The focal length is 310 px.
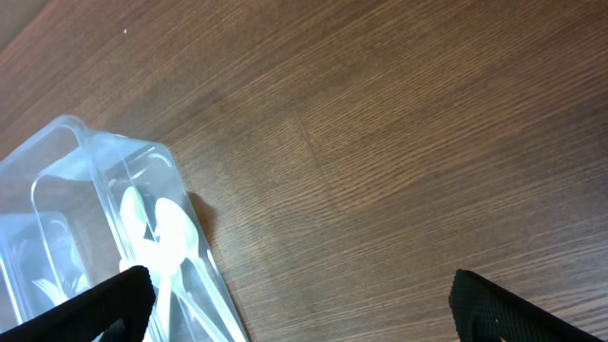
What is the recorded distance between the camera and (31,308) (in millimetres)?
382

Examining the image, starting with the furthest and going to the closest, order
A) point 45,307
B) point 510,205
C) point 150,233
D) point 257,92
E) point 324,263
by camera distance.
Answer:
point 45,307 → point 150,233 → point 257,92 → point 324,263 → point 510,205

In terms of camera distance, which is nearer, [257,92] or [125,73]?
[257,92]

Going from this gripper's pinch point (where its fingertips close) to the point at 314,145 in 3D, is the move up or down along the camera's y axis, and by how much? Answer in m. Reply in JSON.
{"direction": "up", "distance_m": 0.056}

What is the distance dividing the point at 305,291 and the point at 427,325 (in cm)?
10.1

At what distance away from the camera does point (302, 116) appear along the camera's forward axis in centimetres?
27.1

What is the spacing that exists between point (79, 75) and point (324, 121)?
305 mm

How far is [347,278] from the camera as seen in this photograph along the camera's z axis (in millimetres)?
258

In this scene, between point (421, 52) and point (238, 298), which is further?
point (238, 298)

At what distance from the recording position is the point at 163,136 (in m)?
0.32

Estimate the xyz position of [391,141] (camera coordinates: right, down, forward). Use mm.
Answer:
(73, -23, 247)

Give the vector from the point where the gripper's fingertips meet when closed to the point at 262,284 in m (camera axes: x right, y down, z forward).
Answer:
(-0.035, 0.070, 0.188)

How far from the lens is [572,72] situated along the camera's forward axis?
0.21m

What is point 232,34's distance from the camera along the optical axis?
29.3cm

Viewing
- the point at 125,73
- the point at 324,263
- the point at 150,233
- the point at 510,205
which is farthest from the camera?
the point at 125,73

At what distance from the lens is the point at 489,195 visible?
22.5cm

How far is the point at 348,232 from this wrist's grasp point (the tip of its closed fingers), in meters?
0.17

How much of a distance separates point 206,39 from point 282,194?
171 millimetres

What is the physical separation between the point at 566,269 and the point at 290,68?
0.845 feet

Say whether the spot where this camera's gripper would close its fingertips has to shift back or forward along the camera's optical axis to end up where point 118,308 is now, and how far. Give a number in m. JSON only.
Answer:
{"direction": "back", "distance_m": 0.017}

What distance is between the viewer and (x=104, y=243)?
1.133ft

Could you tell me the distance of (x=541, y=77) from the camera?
0.21 m

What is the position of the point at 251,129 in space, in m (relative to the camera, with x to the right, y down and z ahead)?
(-0.046, -0.038, 0.287)

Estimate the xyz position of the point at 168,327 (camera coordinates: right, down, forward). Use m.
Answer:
(-0.134, 0.159, 0.309)

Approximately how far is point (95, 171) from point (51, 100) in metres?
0.19

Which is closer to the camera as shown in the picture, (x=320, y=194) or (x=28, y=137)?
(x=320, y=194)

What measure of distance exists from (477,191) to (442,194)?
0.02 meters
